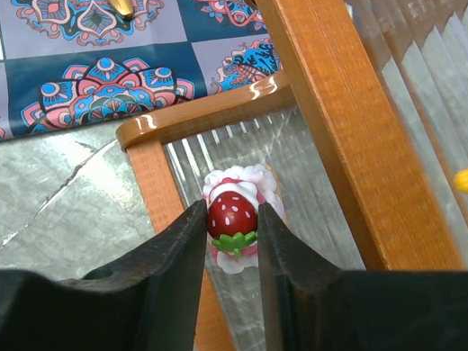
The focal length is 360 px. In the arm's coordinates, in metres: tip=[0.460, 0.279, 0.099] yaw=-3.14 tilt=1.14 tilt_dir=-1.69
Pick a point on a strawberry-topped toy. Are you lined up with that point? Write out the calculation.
Strawberry-topped toy: pixel (238, 179)
Where the gripper would land if lowered straight down: (230, 210)
Gap right in the picture ≈ 0.006 m
Gap up in the picture ≈ 0.017 m
Picture right, in the arm's axes = (cos(yaw), sin(yaw)) = (cos(-3.14), sin(-3.14)) = (-1.000, -0.002)
Picture up, in the arm's axes = (-sin(yaw), cos(yaw)) = (0.002, -1.000)
Move = gap right × picture right + gap up × picture up = 0.006 × (-1.000, -0.002) + 0.017 × (0.002, -1.000) = (-0.006, -0.017) m
Goal = tip + move = (0.460, 0.279) + (-0.006, -0.017) = (0.454, 0.262) m
Length of the move = √((-0.006)² + (-0.017)²) = 0.018 m
Lined up (within 0.02 m)? 0.018 < 0.02, so yes
